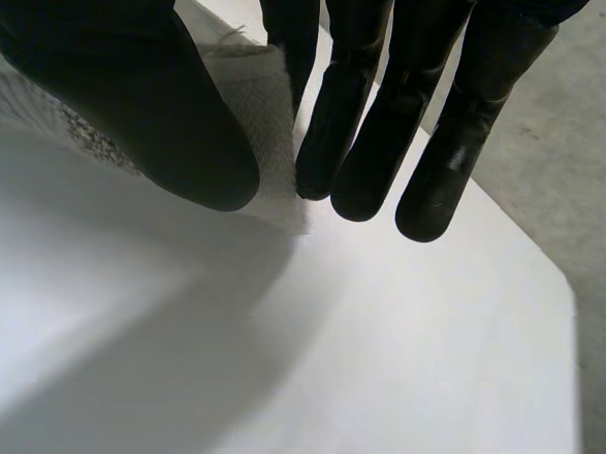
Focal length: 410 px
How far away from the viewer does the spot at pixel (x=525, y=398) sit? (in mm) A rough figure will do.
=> Roughly 387 millimetres from the viewpoint.
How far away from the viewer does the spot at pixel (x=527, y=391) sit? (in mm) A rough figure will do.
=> Roughly 395 millimetres from the viewpoint.
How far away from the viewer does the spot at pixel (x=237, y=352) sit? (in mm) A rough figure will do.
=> Roughly 245 millimetres from the viewpoint.
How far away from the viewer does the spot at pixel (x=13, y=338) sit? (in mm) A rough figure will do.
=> Roughly 188 millimetres from the viewpoint.
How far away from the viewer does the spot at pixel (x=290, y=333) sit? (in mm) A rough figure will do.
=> Roughly 273 millimetres from the viewpoint.
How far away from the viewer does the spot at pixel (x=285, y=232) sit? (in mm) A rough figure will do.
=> Roughly 318 millimetres from the viewpoint.
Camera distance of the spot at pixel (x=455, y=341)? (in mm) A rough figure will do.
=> 371 millimetres.
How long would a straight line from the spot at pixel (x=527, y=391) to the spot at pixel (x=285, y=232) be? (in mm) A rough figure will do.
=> Approximately 290 millimetres.
